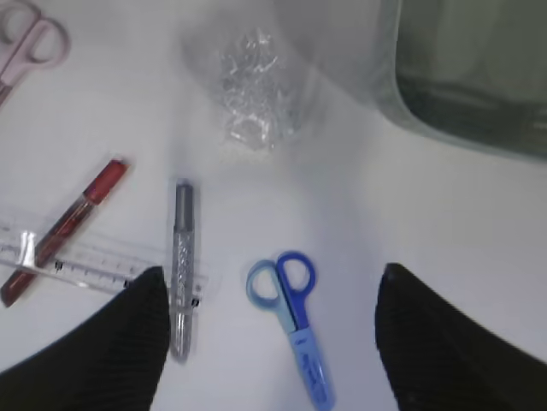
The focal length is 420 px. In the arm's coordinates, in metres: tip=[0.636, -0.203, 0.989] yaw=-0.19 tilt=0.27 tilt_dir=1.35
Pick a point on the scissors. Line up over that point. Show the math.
Scissors: pixel (289, 303)
Going straight down, the gripper lands at: (263, 181)
Error right in the picture ≈ 0.020 m
Error up in the picture ≈ -0.091 m
Picture right, in the arm's axes = (cos(yaw), sin(yaw)) = (cos(-0.19), sin(-0.19)) = (0.982, -0.189)
Picture up, in the arm's axes = (-sin(yaw), cos(yaw)) = (0.189, 0.982)
Move = error right * picture right + error up * picture up = 0.020 * (0.982, -0.189) + (-0.091) * (0.189, 0.982) = (0.002, -0.093) m
Target = tip + move = (0.636, -0.203) + (0.002, -0.093) = (0.638, -0.296) m
Distance to move = sqrt(0.002^2 + (-0.093)^2) = 0.093 m
Already lined up (within 0.02 m)? 0.093 >= 0.02, so no
